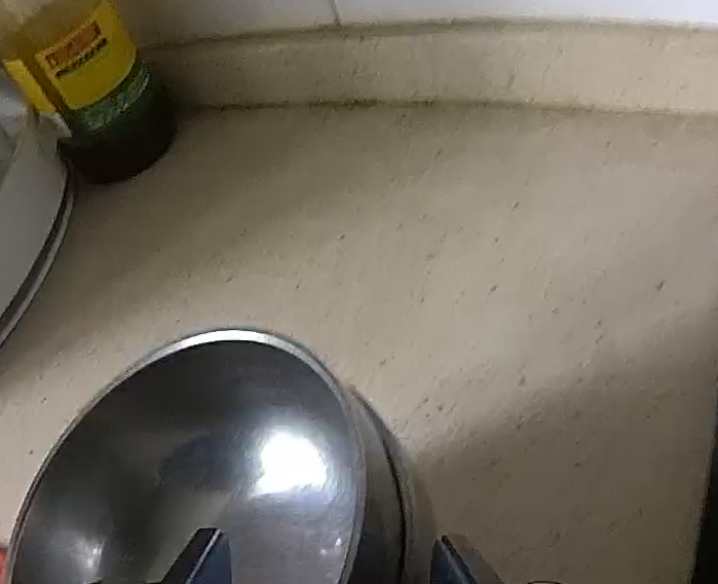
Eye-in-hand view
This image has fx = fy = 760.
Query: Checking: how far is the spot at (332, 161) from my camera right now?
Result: Looks like 39.5 centimeters.
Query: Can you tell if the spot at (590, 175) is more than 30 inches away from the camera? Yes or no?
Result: No.
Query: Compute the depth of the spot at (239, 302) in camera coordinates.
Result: 35.1 centimeters or so.
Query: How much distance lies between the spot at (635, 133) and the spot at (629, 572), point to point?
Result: Roughly 21.2 centimeters.
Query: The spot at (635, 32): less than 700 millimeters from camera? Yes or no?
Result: Yes.
